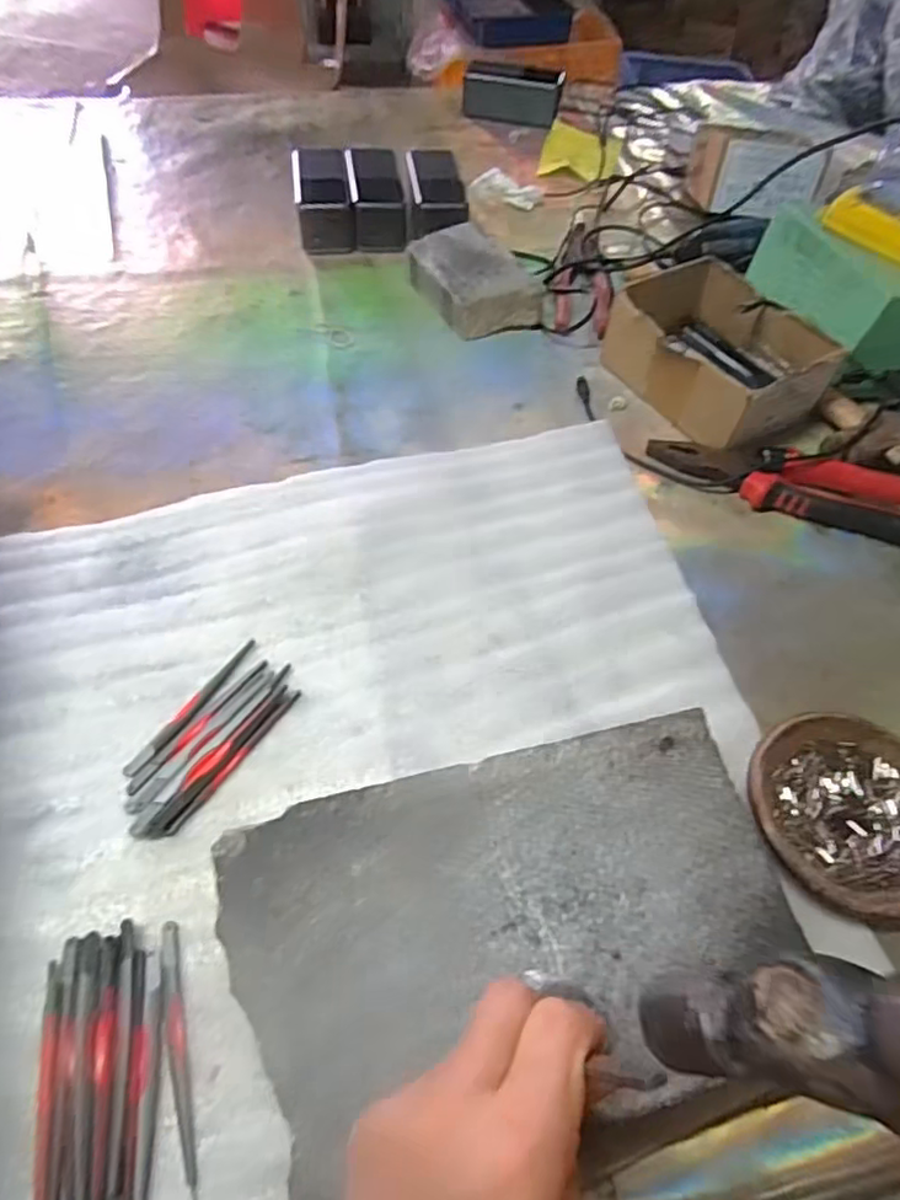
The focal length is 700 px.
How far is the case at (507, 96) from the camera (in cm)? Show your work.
Opposite edges: (462, 88), (561, 101)
Real span ≈ 13.4 cm
Span in pixels = √((561 - 462)² + (101 - 88)²) = 100 px
Distance from the camera = focal length × real span / span in pixels = 700 × 13.4 / 100 = 93.8 cm
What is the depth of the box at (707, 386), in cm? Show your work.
Opposite edges: (620, 290), (806, 420)
Real span ≈ 19.5 cm
Span in pixels = √((806 - 620)² + (420 - 290)²) = 227 px
Distance from the camera = focal length × real span / span in pixels = 700 × 19.5 / 227 = 60.1 cm
